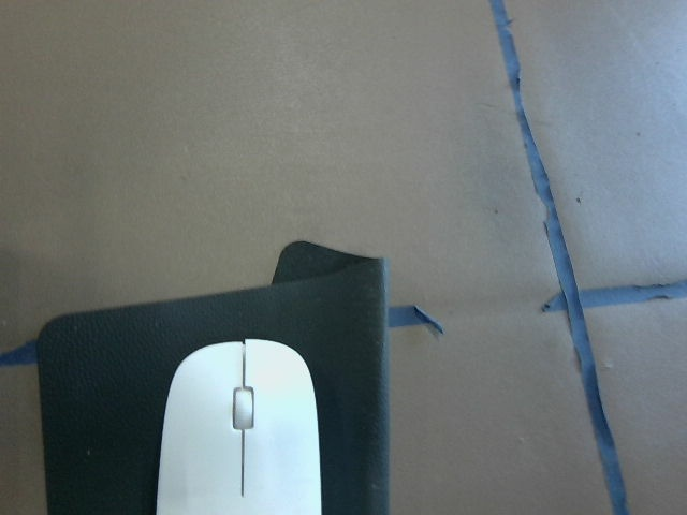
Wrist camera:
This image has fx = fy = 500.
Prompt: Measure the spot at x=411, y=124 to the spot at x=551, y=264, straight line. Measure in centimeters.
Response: Estimated: 10.8 centimeters.

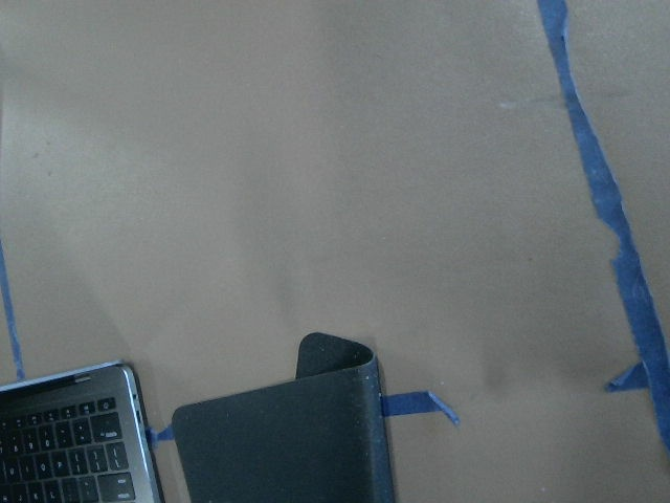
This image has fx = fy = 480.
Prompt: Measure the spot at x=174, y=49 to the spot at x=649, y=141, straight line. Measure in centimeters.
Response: Estimated: 25.3 centimeters.

